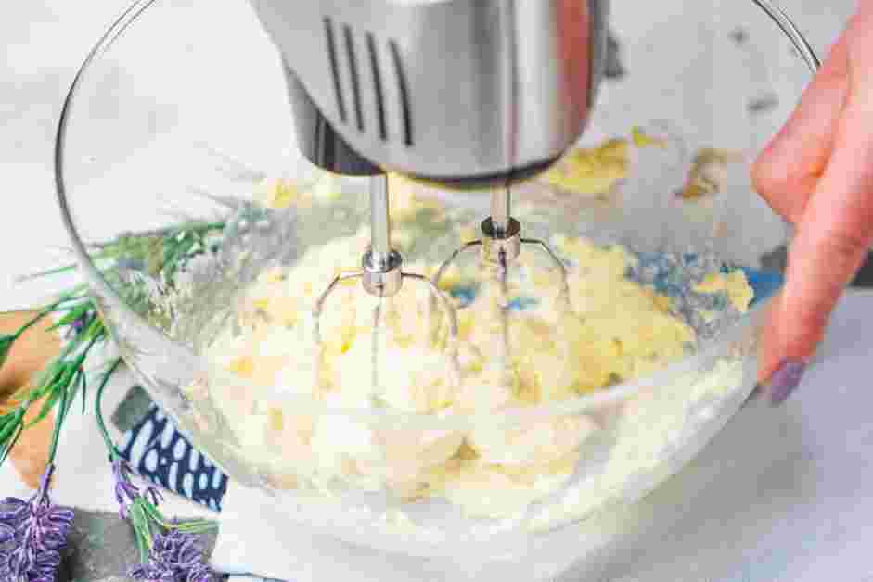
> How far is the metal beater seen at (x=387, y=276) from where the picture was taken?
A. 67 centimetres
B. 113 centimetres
A
